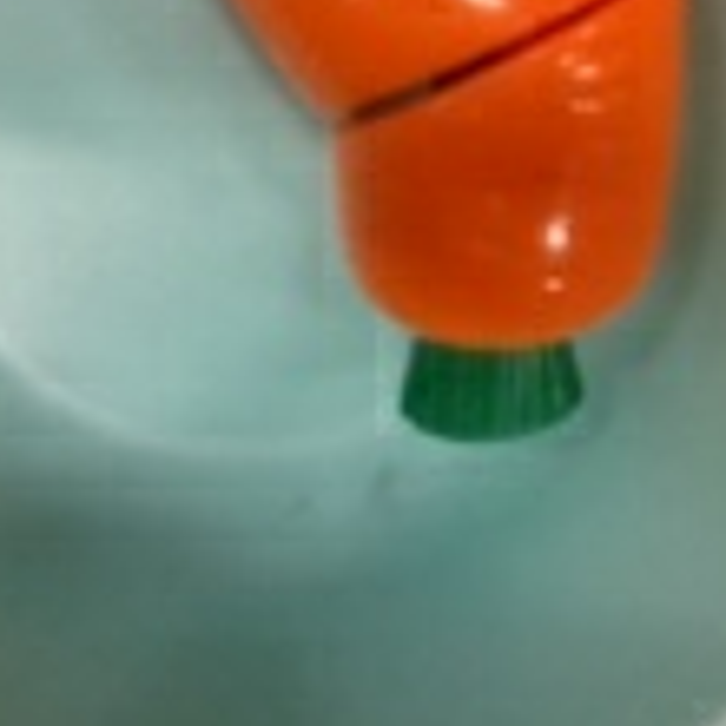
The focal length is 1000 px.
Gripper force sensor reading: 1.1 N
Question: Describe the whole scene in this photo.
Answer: A glossy orange toy carrot with a short green top comes into view from the upper edge, with a dark slanted seam across it. It is seen against a smooth, pale blue-green surface with a faint curved edge at the left. The picture is rather blurry.

Question: depth from camera for the point at column 478, row 69
Answer in centimeters. No need to be exact.
Answer: Approx. 9 cm

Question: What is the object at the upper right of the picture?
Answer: It looks like a shiny plastic toy carrot.

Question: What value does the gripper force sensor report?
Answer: The gripper force sensor reports 1.1 N.

Question: Estimate how far from the lens the carrot at column 498, row 174 is. Answer in centimeters. No need to be exact.
Answer: Approx. 9 cm

Question: How far back from the point at column 326, row 108 is the point at column 537, row 557 along the optical axis in centimeters? No need to be exact.
Answer: Approx. 2 cm

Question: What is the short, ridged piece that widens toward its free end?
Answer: It appears to be the stubby leafy top of a toy vegetable.

